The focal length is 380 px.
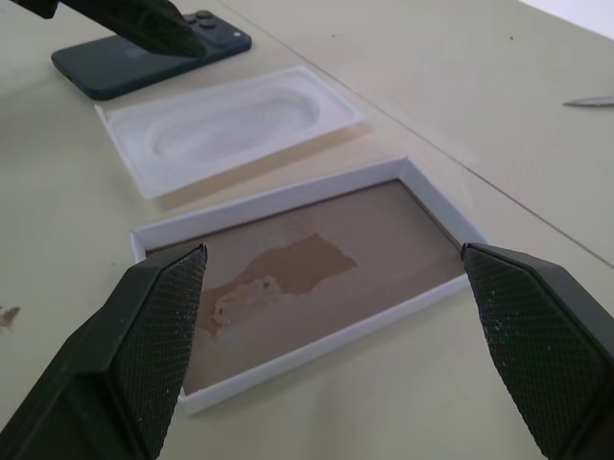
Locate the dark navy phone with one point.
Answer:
(145,62)

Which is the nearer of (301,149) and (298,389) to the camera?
(298,389)

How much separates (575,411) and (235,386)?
0.126 m

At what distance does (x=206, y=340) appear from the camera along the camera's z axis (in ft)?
0.579

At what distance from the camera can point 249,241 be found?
0.720 ft

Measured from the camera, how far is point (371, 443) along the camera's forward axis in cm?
15.6

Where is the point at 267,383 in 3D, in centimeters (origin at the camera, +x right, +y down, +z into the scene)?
(-1.6, 6.9, 16.8)

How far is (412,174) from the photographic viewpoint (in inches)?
10.03

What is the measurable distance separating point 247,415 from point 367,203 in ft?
0.476

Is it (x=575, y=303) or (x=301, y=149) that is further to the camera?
(x=301, y=149)

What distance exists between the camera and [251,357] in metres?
0.173

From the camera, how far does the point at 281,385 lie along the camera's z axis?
0.554 ft

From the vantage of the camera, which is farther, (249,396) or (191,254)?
(249,396)

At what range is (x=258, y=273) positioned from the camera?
205mm

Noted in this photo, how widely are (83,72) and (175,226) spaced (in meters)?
0.193

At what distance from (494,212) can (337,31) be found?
0.915 feet

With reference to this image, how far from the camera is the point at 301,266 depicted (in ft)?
0.692

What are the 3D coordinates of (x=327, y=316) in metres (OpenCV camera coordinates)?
(0.013, 0.044, 0.190)
